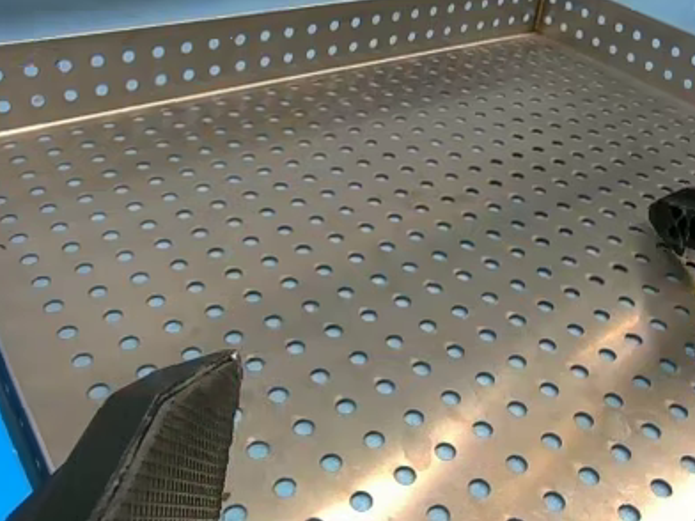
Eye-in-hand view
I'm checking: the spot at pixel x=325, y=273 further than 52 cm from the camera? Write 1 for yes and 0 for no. 0
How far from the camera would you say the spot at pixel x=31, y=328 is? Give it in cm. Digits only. 24.0
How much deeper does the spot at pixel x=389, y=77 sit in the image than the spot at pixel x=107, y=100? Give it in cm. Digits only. 6.1
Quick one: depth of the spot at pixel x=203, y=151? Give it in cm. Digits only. 33.8
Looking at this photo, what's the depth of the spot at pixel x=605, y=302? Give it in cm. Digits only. 26.9
